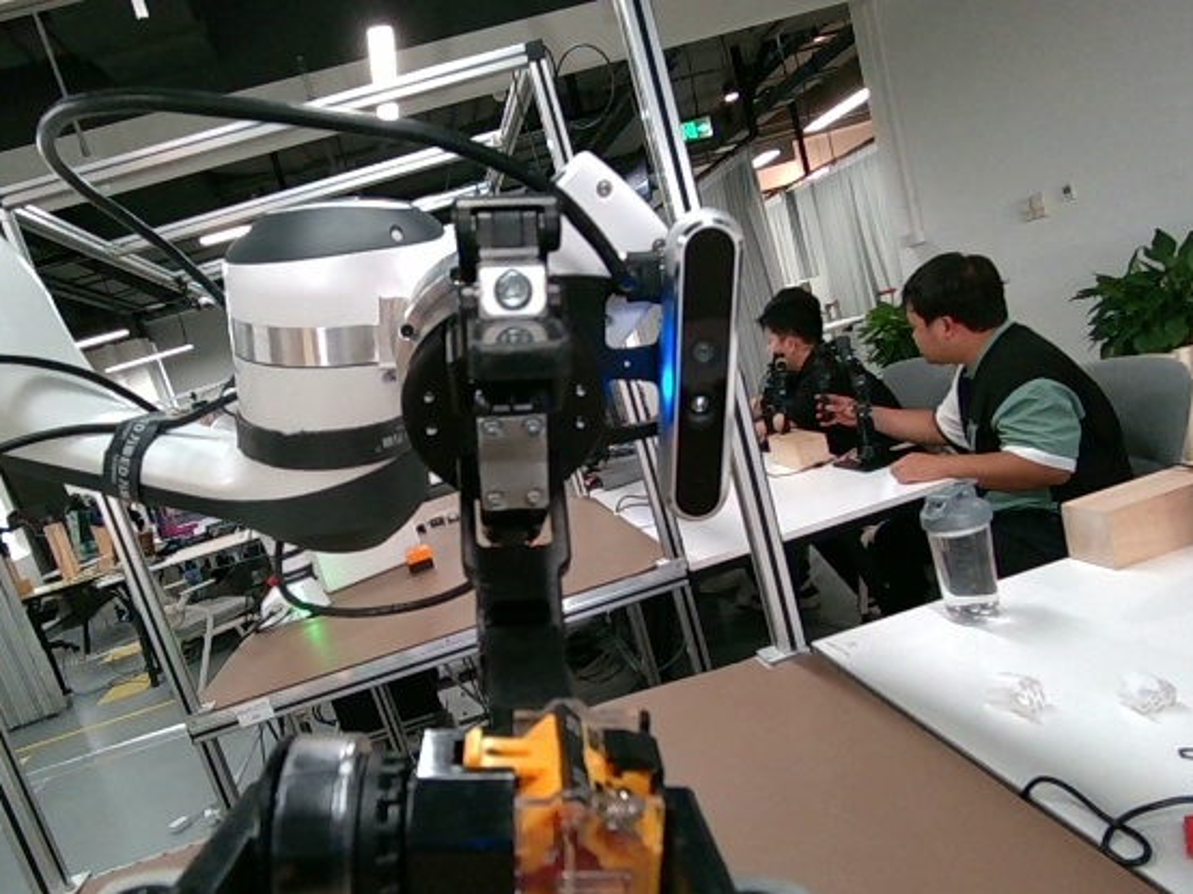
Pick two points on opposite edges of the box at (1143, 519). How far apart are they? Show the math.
Real size: about 12.3 cm
Edge pixels: (1131, 480), (1155, 556)
Apparent size = sqrt((1155 - 1131)^2 + (556 - 480)^2) = 80 px
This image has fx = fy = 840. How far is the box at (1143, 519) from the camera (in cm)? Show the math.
Distance = focal length * real size / apparent size = 840 * 12.3 / 80 = 129.2 cm
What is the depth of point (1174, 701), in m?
0.901
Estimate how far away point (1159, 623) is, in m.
1.065
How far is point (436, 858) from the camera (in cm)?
13.1
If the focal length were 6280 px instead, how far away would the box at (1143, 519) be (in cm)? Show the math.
Distance = focal length * real size / apparent size = 6280 * 12.3 / 80 = 965.5 cm
